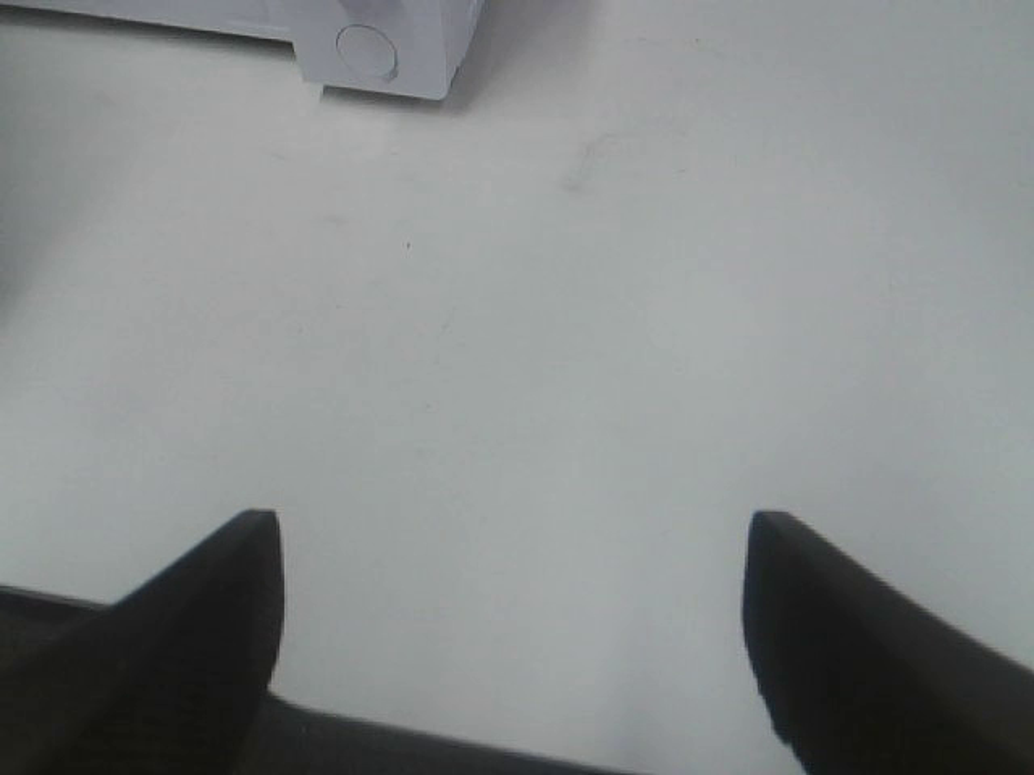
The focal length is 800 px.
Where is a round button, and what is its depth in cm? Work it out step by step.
Location: (367, 52)
Opposite edges: (340, 52), (396, 52)
Span in pixels = 396 - 340 = 56 px
Physical span: about 3.5 cm
Depth = focal length * physical span / span in pixels = 800 * 3.5 / 56 = 50.0 cm
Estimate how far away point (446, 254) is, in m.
0.453
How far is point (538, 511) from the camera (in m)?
0.370
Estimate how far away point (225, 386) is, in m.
0.406
